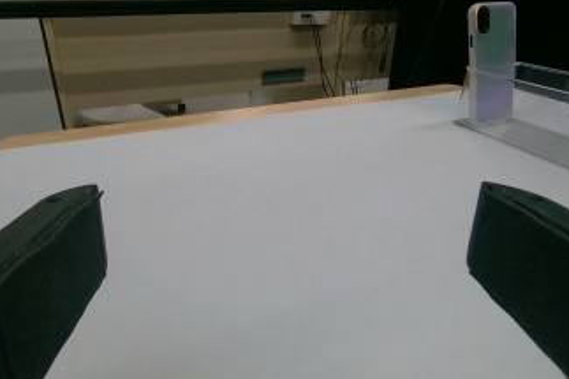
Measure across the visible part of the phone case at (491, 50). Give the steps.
Actual size ~ 14.5 cm
Edges: (491, 2), (491, 122)
Apparent size = 122 - 2 = 120 px
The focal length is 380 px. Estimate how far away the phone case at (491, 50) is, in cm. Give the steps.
Distance from the camera = focal length * actual size / apparent size = 380 * 14.5 / 120 = 45.9 cm
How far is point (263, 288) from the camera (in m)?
0.23
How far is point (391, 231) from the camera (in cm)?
28.8
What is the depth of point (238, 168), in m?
0.38
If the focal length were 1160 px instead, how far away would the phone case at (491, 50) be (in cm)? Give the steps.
Distance from the camera = focal length * actual size / apparent size = 1160 * 14.5 / 120 = 140.2 cm
